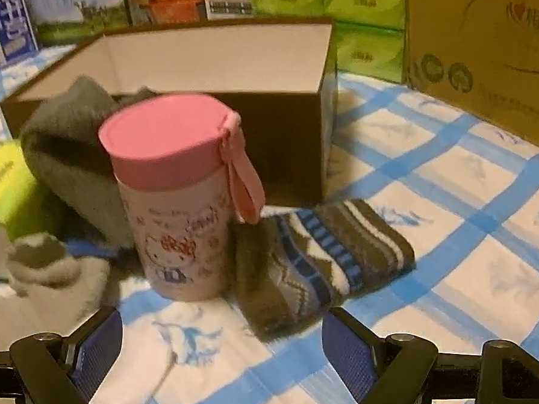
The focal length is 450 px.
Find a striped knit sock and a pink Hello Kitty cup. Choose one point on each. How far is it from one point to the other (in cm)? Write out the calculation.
Striped knit sock: at (302, 262), depth ≈ 33.7 cm
Pink Hello Kitty cup: at (185, 173), depth ≈ 28.4 cm
Difference in the image plane ≈ 10.5 cm
Depth difference = 33.7 - 28.4 = 5.3 cm
Straight-line distance = sqrt(difference in the image plane^2 + depth difference^2) = sqrt(10.5^2 + 5.3^2) = 11.8 cm
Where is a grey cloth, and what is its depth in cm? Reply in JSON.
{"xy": [64, 153], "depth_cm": 37.0}
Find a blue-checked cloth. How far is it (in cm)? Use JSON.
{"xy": [529, 251], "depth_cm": 32.6}
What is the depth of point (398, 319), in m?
0.305
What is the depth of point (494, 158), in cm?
43.1
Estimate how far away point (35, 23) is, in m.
1.006
